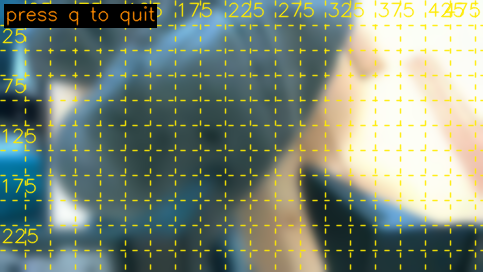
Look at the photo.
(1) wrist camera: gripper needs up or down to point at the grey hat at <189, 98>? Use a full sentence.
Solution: Going by the hand-eye camera, the hand must shift toward the grey hat at <189, 98> up.
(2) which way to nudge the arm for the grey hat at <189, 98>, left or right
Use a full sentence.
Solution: In the photo, the grey hat at <189, 98> is found to the left of the gripper.
